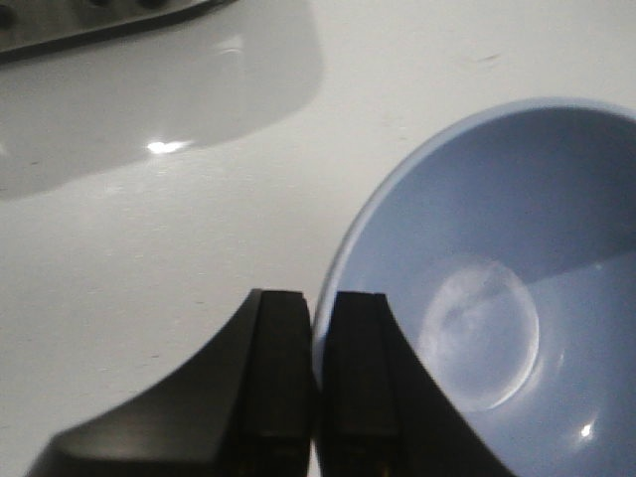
camera to the point at (537,462) distance pls
15.9 cm or so.
Order the point at (269,322) and the point at (313,302) by distance to the camera: which is closest?
The nearer one is the point at (269,322).
Which one is less deep in the scene, the point at (604,149) or the point at (152,421)?
It looks like the point at (152,421) is nearer.
Distance of the point at (198,94) from the lens?
Around 33.1 cm.
Give an estimate of the distance between the point at (269,322) and the point at (152,421).
It comes to 3.7 cm.
